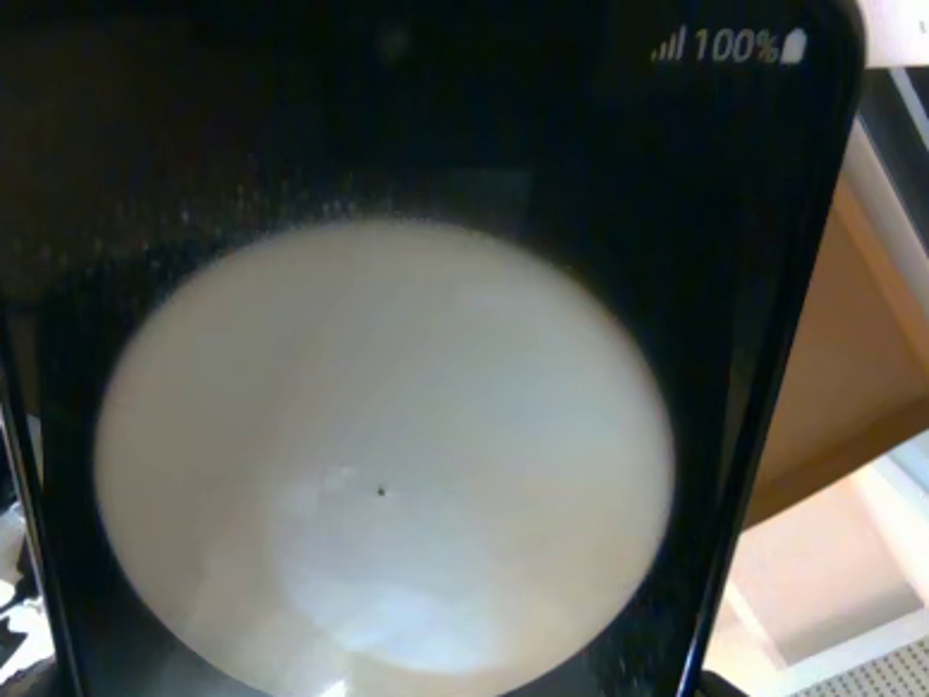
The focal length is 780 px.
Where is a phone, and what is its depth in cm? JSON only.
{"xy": [614, 132], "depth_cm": 6.1}
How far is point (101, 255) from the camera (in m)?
0.067
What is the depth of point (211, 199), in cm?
6.4
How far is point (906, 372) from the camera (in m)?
0.860
